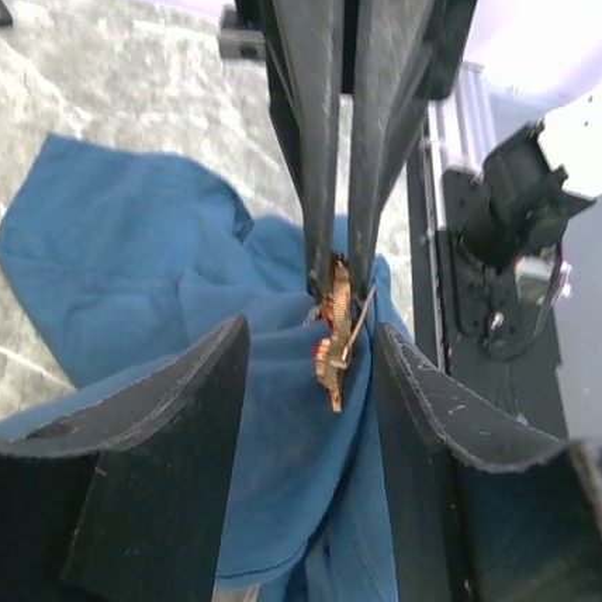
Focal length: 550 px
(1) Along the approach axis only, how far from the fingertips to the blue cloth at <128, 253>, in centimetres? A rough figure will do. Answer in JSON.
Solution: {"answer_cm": 21}
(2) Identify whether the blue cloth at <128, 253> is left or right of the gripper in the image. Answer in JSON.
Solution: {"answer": "left"}
